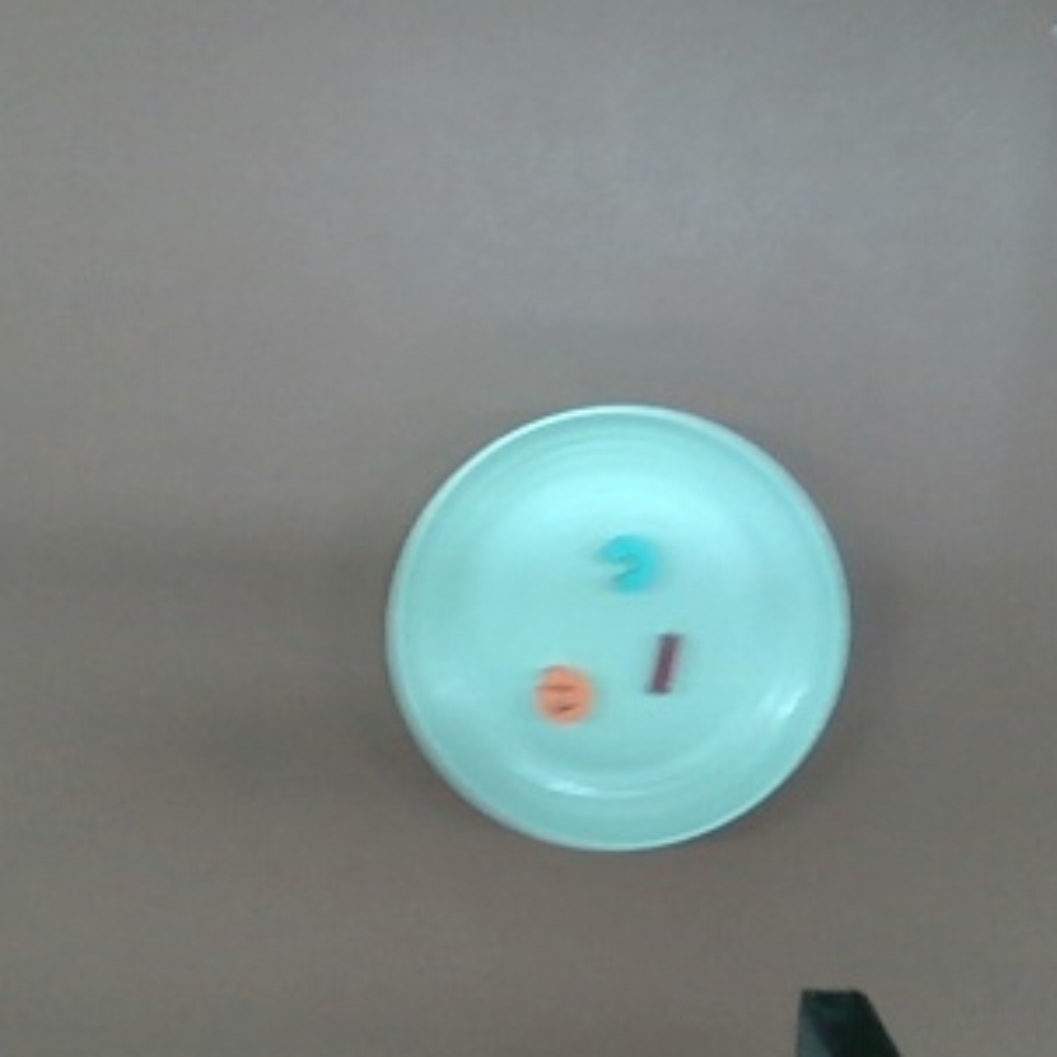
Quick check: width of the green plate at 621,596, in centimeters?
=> The green plate at 621,596: about 20.0cm.
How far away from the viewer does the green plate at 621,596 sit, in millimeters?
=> It's 611mm away.
